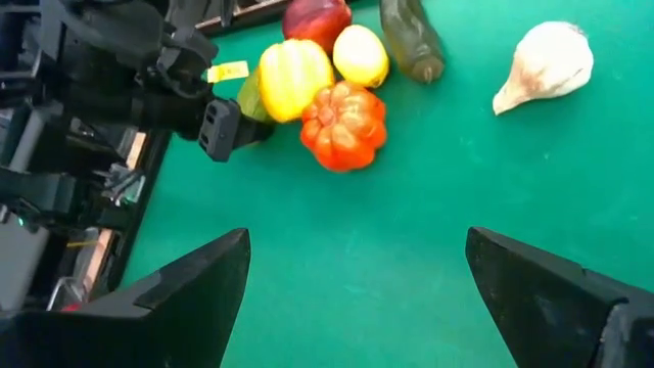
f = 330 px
Horizontally in the image, the orange-red tomato at 343,124 is, relative to the white garlic, to the left.
With the yellow lemon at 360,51 as the reference, the white garlic lies to the right in the picture.
Pushing the white garlic to the yellow lemon moves it, in depth from the camera, farther
In image terms, the vertical direction the orange-red tomato at 343,124 must move to reach the yellow lemon is up.
The vertical direction in the picture that takes the orange-red tomato at 343,124 to the white garlic is up.
